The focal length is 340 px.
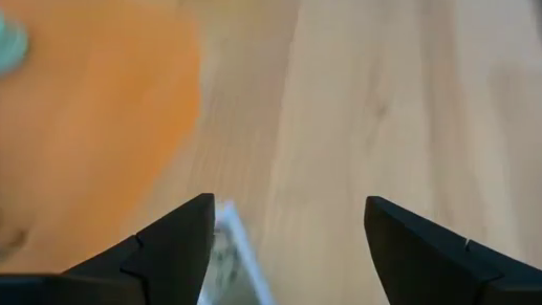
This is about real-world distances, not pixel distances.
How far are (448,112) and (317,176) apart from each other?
0.339 feet

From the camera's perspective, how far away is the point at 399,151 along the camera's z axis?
21.8 centimetres

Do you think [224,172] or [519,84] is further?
[519,84]

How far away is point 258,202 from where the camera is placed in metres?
0.20

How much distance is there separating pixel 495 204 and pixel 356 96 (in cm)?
10.6

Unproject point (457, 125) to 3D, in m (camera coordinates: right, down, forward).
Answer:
(0.123, -0.018, 0.228)

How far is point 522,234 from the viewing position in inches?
7.78

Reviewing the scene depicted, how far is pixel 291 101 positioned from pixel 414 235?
0.16 metres

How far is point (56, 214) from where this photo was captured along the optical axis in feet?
0.63

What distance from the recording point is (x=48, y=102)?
0.23m

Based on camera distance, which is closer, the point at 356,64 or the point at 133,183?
the point at 133,183

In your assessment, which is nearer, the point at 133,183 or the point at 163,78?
the point at 133,183

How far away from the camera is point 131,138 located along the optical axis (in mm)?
215

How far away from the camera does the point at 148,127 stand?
0.720 feet

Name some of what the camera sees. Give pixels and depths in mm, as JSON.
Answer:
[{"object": "small white digital clock", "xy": [232, 280], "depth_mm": 173}]

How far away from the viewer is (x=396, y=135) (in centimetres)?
22.3

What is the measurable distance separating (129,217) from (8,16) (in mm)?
207

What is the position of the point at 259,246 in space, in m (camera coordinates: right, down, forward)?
(-0.007, 0.052, 0.188)
